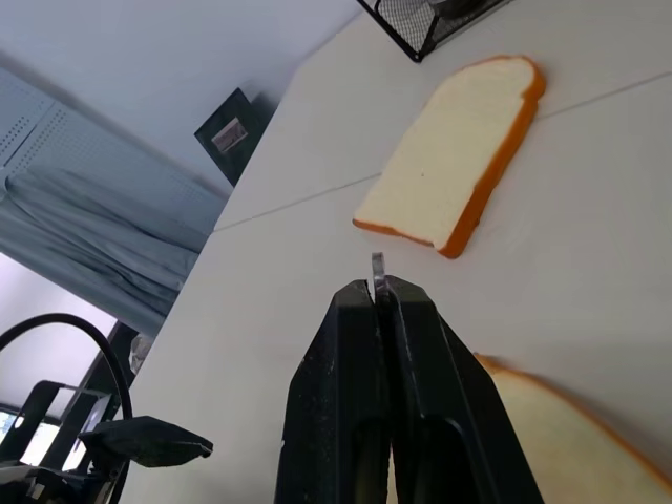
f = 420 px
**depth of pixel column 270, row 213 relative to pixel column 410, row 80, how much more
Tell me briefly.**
Close to 121 millimetres.

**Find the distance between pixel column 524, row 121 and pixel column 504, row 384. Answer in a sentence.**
The distance is about 150 millimetres.

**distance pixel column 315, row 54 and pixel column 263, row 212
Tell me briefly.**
About 401 millimetres, straight-line.

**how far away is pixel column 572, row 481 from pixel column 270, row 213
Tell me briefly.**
Just about 430 millimetres.

